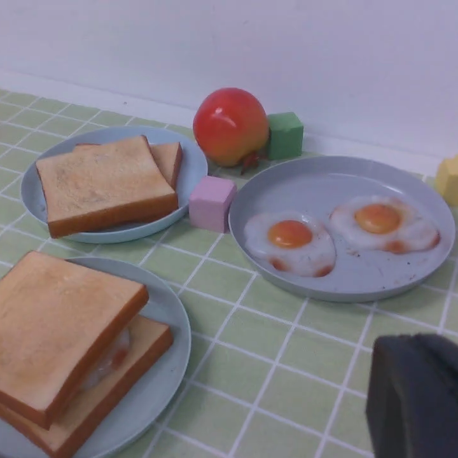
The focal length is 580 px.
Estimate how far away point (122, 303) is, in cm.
40.1
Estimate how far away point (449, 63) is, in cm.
53.4
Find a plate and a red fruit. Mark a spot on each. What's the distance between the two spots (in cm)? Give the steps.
Plate: at (310, 183), depth ≈ 56.3 cm
Red fruit: at (230, 121), depth ≈ 54.9 cm
Gap across the image ≈ 9.8 cm
Depth gap = 56.3 − 54.9 = 1.4 cm
Straight-line distance = √(gap across the image² + depth gap²) = √(9.8² + 1.4²) = 9.9 cm
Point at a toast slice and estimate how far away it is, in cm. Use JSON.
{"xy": [18, 350], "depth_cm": 38.2}
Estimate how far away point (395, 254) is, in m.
0.48
